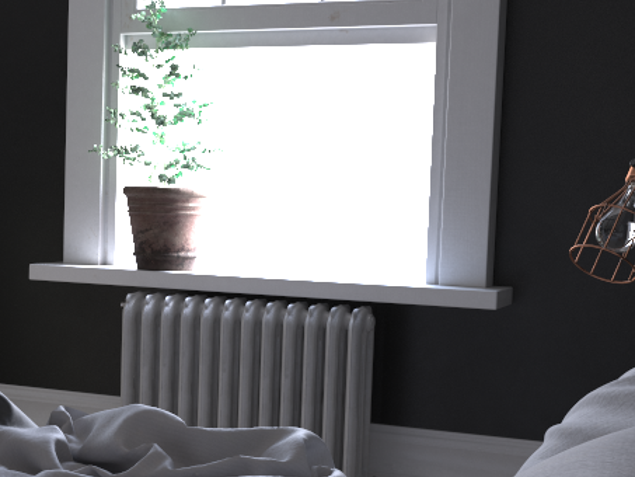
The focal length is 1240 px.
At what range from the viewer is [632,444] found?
50.1 inches

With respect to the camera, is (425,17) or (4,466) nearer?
(4,466)

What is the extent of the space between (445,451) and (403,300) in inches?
26.5

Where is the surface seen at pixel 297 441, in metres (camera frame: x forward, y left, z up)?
(2.19, 0.03, -0.36)

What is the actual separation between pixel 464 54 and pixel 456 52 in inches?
1.3

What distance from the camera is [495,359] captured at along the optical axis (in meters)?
4.89

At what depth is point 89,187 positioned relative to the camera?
209 inches

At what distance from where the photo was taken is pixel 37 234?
556cm

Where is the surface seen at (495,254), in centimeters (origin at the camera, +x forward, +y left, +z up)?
(488, -68, -6)

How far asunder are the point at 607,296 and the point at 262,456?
2.78 meters

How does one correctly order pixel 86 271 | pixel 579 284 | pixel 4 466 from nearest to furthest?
pixel 4 466, pixel 579 284, pixel 86 271

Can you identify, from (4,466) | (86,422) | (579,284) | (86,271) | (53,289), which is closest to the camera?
(4,466)

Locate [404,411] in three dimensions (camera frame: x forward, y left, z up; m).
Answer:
(5.01, -0.35, -0.70)

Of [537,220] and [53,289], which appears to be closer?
[537,220]

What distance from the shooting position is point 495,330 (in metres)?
4.88

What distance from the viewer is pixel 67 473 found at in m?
2.10

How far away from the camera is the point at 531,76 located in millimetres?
4830

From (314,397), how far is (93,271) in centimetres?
110

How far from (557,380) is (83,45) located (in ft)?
7.88

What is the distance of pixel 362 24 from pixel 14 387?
7.48ft

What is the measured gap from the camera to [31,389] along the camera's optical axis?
5574 mm

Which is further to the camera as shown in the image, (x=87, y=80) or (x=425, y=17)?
(x=87, y=80)

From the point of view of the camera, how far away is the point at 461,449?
4915 mm
